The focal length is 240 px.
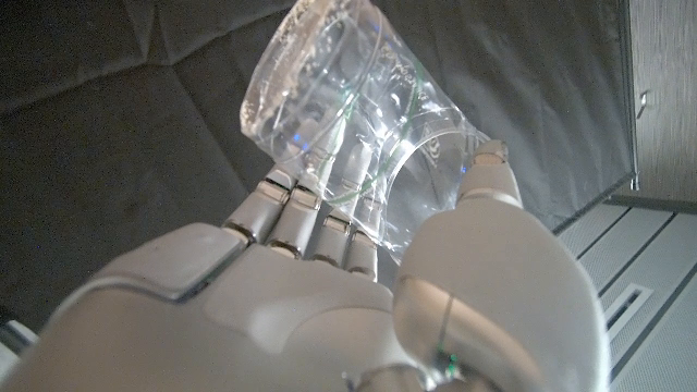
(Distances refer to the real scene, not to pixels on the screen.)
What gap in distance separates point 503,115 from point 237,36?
633mm

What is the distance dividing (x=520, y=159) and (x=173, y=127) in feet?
2.683

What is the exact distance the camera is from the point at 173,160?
1.345 ft

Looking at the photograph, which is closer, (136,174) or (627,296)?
(136,174)

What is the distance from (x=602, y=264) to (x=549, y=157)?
4.106ft

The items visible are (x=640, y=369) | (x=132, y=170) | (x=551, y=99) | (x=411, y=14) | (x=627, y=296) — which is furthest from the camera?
(x=627, y=296)

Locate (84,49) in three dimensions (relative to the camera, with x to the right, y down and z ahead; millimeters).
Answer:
(-384, -205, 347)

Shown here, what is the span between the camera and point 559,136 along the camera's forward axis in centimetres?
71.9

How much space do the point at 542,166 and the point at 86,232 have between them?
3.455 ft

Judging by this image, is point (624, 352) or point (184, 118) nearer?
point (184, 118)

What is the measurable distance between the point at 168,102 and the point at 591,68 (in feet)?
3.591

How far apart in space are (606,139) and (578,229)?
1258mm

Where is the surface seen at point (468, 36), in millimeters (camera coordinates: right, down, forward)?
(270, -361, 562)

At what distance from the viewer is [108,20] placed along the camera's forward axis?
0.350 meters

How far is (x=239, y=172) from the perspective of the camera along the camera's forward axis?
1.469 feet

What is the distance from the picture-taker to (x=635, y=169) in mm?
881

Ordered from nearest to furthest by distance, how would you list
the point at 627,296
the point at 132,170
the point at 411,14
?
the point at 132,170
the point at 411,14
the point at 627,296

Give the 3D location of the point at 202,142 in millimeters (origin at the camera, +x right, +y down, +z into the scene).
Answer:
(-260, -100, 418)

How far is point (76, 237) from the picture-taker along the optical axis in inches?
15.16

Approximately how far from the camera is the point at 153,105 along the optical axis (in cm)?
38.6

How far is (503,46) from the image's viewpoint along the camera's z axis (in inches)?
23.59

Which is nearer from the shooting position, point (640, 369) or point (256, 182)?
point (256, 182)

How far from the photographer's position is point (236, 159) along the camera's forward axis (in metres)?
0.442
